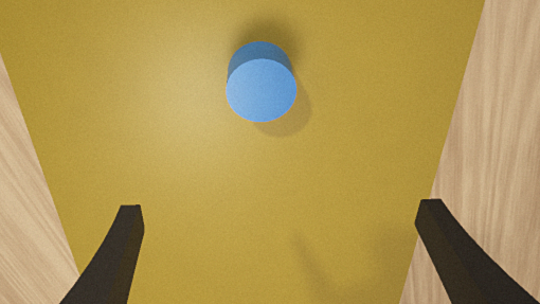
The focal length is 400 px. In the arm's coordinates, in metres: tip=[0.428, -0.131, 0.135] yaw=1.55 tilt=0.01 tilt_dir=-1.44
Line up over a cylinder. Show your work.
Cylinder: pixel (261, 82)
Spot straight below the gripper: (265, 71)
Gap right in the image ≈ -0.002 m
Gap up in the image ≈ -0.006 m
Image right, in the arm's axes = (cos(yaw), sin(yaw)) = (cos(1.55), sin(1.55)) = (0.021, 1.000)
Image up, in the arm's axes = (-sin(yaw), cos(yaw)) = (-1.000, 0.021)
Move = gap right · image right + gap up · image up = -0.002 · (0.021, 1.000) + (-0.006) · (-1.000, 0.021) = (0.006, -0.002) m
New position = tip + move = (0.428, -0.131) + (0.006, -0.002) = (0.434, -0.133) m
Length of the move = √(0.006² + (-0.002)²) = 0.006 m
Lined up before moving (within 0.02 m)? 0.006 < 0.02, so yes
